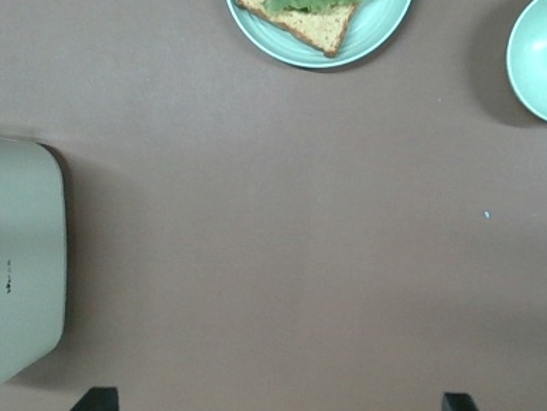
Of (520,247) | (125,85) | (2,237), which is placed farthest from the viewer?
(125,85)

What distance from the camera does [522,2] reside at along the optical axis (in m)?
0.550

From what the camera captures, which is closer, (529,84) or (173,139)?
(529,84)

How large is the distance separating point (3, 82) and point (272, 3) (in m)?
0.321

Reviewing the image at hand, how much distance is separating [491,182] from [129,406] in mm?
490

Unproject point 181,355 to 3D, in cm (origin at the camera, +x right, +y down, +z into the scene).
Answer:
(-10.6, 17.4, 64.3)

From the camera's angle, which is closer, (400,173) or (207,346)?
(400,173)

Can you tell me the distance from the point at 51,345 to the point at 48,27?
1.163 ft

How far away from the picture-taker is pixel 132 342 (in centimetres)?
65.0

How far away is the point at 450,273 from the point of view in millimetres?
588

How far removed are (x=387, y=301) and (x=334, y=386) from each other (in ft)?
0.384

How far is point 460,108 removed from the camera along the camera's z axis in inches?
22.43

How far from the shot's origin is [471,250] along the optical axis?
582mm

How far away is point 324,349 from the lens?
2.025ft

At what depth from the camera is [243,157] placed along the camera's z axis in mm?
610

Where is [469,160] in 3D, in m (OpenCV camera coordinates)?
(0.211, -0.048, 0.573)

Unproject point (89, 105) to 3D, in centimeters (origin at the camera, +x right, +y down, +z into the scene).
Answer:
(-20.4, -11.2, 62.9)

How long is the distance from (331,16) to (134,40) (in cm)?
21.8

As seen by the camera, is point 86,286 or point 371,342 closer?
point 371,342

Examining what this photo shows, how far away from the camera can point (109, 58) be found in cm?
62.1

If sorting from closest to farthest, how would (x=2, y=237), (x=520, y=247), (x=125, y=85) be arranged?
1. (x=2, y=237)
2. (x=520, y=247)
3. (x=125, y=85)

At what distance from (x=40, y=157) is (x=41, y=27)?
148 mm

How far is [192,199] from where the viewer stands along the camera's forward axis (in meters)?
0.623
